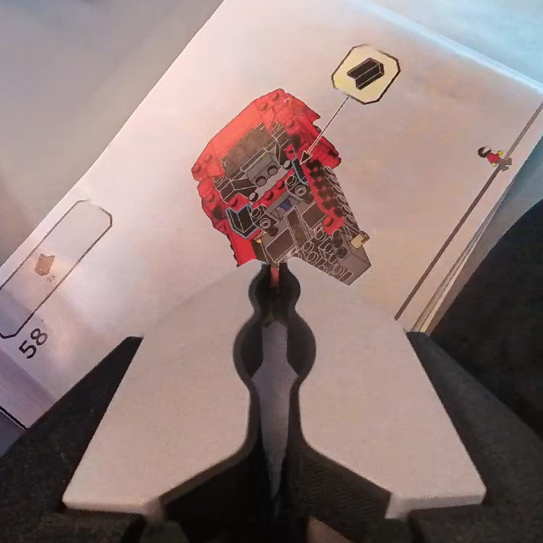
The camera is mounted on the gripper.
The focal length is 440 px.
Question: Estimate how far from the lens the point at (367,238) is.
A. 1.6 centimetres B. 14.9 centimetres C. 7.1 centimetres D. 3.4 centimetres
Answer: B

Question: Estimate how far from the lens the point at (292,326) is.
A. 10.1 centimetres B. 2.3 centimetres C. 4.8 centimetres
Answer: A

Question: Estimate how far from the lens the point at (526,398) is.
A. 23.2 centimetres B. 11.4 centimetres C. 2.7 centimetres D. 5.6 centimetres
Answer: B

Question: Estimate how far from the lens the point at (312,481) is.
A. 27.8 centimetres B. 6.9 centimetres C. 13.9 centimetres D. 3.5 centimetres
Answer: B

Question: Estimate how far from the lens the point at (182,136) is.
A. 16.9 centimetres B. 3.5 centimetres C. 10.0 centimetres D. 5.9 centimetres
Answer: A

